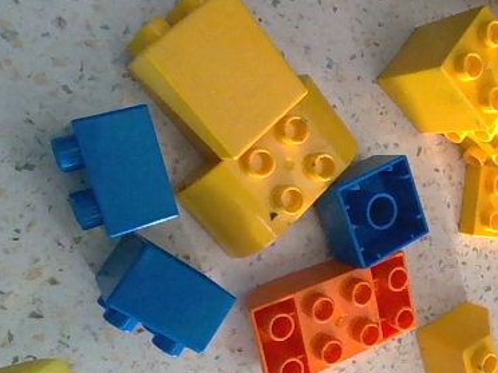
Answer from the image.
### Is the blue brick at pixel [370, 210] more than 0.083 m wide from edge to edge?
no

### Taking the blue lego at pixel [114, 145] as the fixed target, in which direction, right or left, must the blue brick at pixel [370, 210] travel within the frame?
left

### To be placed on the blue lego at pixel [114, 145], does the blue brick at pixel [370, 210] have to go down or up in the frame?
up

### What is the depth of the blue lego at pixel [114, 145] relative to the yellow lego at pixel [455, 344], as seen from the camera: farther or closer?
closer

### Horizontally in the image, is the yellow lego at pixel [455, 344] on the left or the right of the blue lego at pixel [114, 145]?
right

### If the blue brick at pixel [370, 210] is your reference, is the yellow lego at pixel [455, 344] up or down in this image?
down

